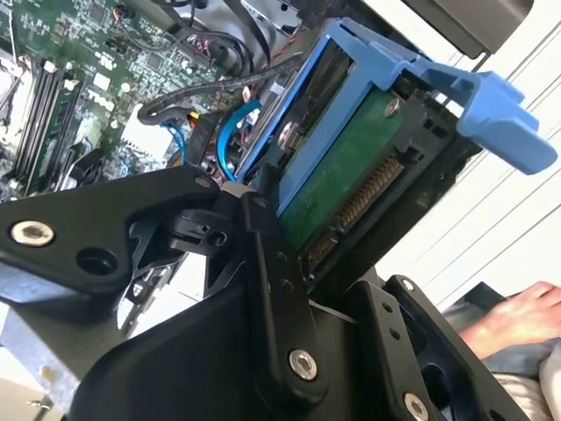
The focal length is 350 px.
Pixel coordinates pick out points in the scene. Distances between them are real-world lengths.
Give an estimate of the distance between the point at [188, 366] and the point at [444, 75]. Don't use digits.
Nine centimetres

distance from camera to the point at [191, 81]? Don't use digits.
Thirty-three centimetres

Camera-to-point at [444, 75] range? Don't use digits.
Nine centimetres

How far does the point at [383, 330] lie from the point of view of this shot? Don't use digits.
Nine centimetres

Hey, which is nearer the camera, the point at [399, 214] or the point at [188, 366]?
The point at [188, 366]

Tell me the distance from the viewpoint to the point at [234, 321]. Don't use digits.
Eight centimetres

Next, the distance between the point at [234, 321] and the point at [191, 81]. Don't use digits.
Thirty-one centimetres

